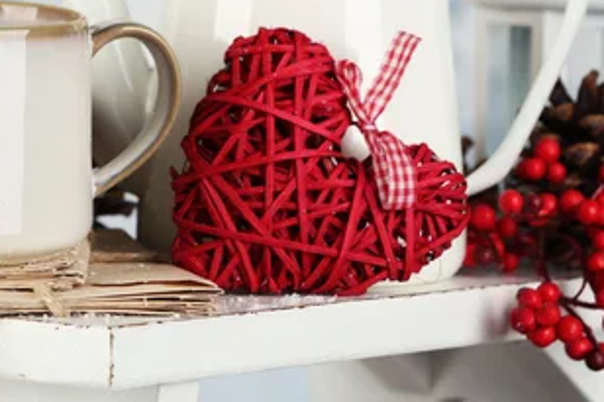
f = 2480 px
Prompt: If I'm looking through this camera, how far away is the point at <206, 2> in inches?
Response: 37.8 in

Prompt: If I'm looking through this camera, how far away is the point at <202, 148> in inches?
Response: 36.2 in

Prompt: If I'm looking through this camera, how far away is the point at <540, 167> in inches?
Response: 40.0 in

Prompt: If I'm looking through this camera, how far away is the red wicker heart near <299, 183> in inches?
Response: 35.5 in

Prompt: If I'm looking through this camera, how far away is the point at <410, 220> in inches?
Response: 36.1 in

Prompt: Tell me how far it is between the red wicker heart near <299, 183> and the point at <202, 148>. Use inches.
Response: 1.6 in

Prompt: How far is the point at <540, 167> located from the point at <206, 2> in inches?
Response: 6.4 in

